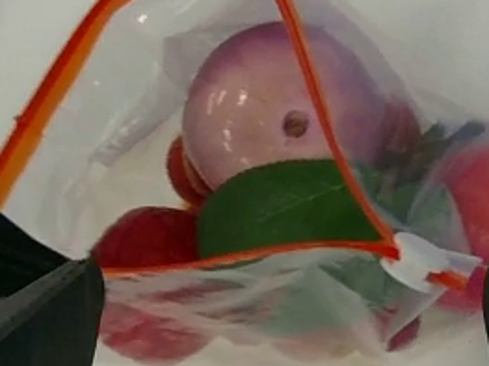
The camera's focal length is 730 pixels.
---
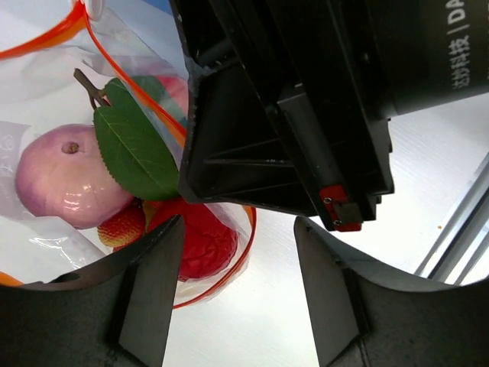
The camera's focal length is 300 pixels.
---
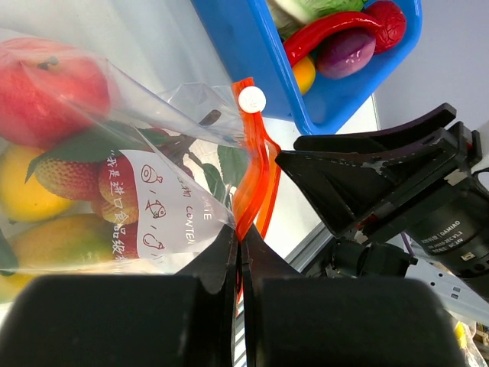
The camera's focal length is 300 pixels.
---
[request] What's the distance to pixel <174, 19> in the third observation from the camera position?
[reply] about 331 mm
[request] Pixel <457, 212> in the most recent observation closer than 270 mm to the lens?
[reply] yes
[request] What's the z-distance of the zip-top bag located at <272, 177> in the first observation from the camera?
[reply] about 270 mm
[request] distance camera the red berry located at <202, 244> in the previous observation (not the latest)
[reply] about 191 mm
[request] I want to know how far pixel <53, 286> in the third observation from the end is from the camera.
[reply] about 129 mm
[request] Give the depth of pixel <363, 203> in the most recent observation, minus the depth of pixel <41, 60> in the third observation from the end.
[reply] -357 mm
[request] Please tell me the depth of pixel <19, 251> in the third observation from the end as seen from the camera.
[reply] about 232 mm
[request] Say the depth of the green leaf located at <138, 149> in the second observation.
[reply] about 186 mm
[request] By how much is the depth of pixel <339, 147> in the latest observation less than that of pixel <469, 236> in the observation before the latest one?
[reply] 114 mm
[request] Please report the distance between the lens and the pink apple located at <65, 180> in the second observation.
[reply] about 181 mm
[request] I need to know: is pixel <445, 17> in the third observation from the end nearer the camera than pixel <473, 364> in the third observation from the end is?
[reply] no
